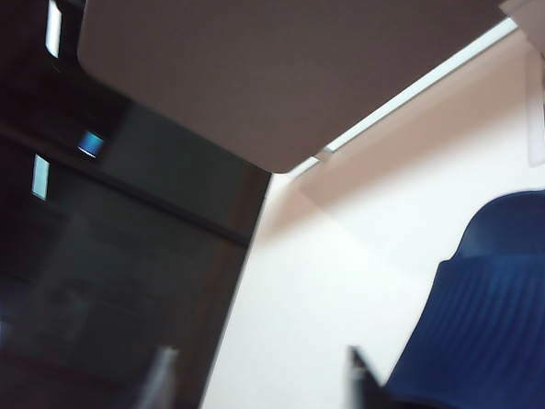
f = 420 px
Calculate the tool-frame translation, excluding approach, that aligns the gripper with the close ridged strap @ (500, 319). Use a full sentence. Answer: Aligning the claw with the close ridged strap @ (500, 319) in the gripper frame takes 9 centimetres right and 6 centimetres down.
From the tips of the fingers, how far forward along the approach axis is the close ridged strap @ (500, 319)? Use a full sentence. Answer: For the fingertips to be even with the close ridged strap @ (500, 319), the arm must advance 6 centimetres.
